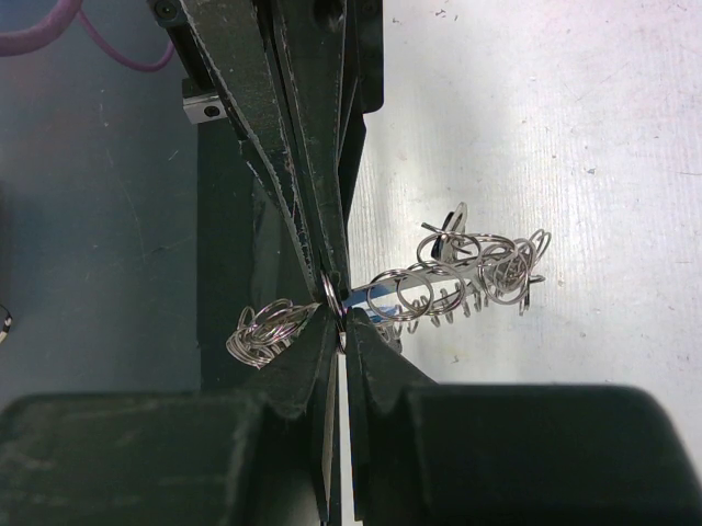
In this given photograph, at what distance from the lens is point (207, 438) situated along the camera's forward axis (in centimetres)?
3.1

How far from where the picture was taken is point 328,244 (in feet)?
0.422

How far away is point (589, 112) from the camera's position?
35.3cm

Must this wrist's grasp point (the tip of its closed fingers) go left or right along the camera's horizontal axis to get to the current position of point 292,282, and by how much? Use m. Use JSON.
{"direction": "left", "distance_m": 0.053}

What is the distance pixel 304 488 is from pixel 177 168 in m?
0.482

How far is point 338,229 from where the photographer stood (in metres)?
0.128

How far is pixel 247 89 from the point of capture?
0.117 meters

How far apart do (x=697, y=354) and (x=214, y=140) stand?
47.7 centimetres

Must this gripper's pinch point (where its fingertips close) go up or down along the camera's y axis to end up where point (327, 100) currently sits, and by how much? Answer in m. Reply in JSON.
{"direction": "up", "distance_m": 0.063}

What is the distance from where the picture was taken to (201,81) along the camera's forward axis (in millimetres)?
166

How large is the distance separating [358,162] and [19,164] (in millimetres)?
609

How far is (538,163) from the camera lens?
1.188 ft

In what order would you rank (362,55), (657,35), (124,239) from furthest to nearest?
(124,239), (657,35), (362,55)

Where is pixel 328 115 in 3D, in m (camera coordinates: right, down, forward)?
(-0.006, -0.041, 0.120)

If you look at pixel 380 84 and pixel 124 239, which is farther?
pixel 124 239

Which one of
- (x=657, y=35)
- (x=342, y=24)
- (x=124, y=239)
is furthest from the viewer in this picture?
(x=124, y=239)

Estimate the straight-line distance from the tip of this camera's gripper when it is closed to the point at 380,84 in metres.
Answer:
0.092

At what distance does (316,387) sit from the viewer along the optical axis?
0.266ft

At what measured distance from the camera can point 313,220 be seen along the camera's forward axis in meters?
0.127

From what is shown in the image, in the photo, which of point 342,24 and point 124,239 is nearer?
point 342,24

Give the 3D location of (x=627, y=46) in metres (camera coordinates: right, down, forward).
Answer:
(0.227, -0.175, 0.347)

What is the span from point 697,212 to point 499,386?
0.386m

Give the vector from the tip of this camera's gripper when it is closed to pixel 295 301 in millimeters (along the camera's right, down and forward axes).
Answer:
(-49, 21, 274)

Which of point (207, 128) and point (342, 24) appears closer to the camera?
point (342, 24)

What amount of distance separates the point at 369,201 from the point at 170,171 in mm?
239

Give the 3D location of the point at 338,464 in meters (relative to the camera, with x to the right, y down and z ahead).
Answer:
(-0.010, 0.187, 0.397)

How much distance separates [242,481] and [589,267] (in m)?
0.368
